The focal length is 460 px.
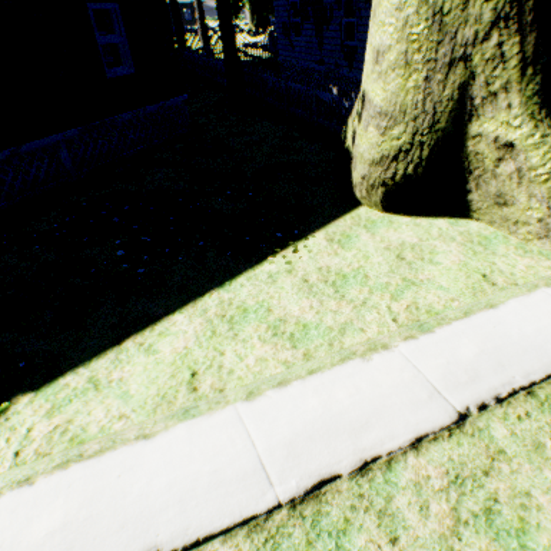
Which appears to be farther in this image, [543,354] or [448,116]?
[448,116]

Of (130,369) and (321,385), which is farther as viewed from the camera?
(130,369)

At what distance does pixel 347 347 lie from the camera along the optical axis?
509 cm

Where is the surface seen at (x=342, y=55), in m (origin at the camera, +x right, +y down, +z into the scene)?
(2.66, -8.44, 17.64)

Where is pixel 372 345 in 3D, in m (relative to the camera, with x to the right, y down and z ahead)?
(1.08, 0.77, 4.89)

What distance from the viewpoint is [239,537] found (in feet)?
10.7

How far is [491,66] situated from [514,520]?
6120mm

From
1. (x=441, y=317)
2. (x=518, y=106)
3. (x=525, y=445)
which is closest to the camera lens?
(x=525, y=445)

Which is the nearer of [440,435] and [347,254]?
[440,435]

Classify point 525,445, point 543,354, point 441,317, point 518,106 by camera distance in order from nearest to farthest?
1. point 525,445
2. point 543,354
3. point 441,317
4. point 518,106

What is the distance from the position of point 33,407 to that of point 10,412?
20 cm

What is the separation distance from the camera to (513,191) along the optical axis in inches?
263

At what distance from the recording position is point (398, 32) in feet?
23.1

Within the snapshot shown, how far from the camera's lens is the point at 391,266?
652 cm

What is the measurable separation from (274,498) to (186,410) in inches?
52.0

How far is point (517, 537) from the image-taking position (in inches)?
115

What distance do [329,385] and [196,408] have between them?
1.28 m

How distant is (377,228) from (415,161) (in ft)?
4.21

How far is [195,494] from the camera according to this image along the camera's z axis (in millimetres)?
3648

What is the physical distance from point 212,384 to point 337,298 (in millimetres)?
2014

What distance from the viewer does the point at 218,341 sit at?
549 cm

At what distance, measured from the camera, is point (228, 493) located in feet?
11.8

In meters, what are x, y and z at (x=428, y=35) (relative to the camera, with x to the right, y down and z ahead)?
(2.34, -3.64, 6.79)
